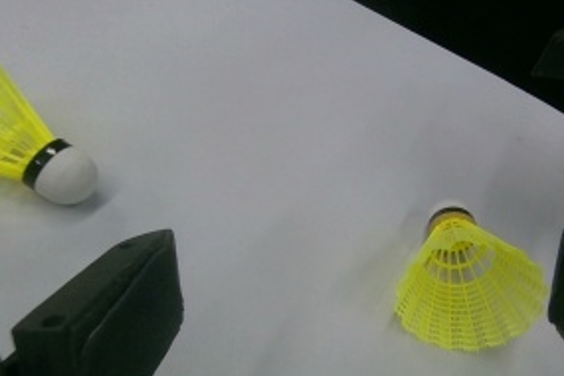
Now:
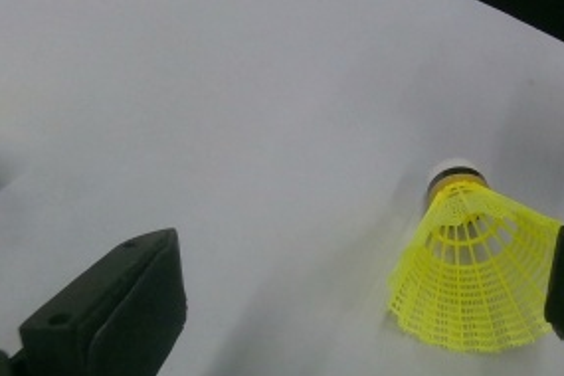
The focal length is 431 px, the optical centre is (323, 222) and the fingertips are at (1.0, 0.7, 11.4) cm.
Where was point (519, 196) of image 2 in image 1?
[500, 234]
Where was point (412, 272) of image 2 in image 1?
[414, 285]
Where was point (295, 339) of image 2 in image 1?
[322, 332]
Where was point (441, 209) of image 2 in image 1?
[438, 238]
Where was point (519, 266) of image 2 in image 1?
[497, 286]
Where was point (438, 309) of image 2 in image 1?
[432, 316]
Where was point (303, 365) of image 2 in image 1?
[326, 358]
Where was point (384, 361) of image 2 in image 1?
[390, 352]
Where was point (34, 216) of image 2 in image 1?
[132, 225]
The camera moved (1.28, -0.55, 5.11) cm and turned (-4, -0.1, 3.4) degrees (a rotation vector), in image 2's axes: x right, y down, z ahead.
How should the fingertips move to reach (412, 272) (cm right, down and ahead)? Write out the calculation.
In image 1: (414, 285)
Lens distortion: small
With the camera's turn undone = (414, 285) rotated by (4, 0.1, -3.4) degrees = (417, 249)
Shift in y = 249 - 272 = -23 px
Pixels from centre = 249 - 222 = 27 px
Depth = (focal length * move down - pixels from centre * move ahead) / shift = (431 * (-0.55) - 27 * 5.11) / (-23) = (-237.05 - 137.97) / (-23) = -375.02 / (-23) = 16.3 cm
Right of the camera = (x - centre x) * depth / focal length = (412 - 323) * 16.3 / 431 = 3.4 cm
Down from the camera = (y - centre y) * depth / focal length = (272 - 222) * 16.3 / 431 = 1.9 cm
Offset = (right, down, depth) - fingertips = (3.4, 1.9, 16.3) - (1.0, 0.7, 11.4) = (2.4, 1.2, 4.9) cm
If I closed now, would that point be between the fingertips? no
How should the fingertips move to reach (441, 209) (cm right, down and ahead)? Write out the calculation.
In image 1: (438, 238)
Lens distortion: small
With the camera's turn undone = (438, 238) rotated by (4, 0.1, -3.4) degrees = (439, 201)
Shift in y = 201 - 209 = -8 px, too small to triangulate
Estimated depth ~ 15.1 cm
Right of the camera = (x - centre x) * depth / focal length = (441 - 323) * 15.1 / 431 = 4.1 cm
Down from the camera = (y - centre y) * depth / focal length = (209 - 222) * 15.1 / 431 = -0.5 cm
Offset = (right, down, depth) - fingertips = (4.1, -0.5, 15.1) - (1.0, 0.7, 11.4) = (3.1, -1.2, 3.7) cm
If I closed now, would that point be between the fingertips? no
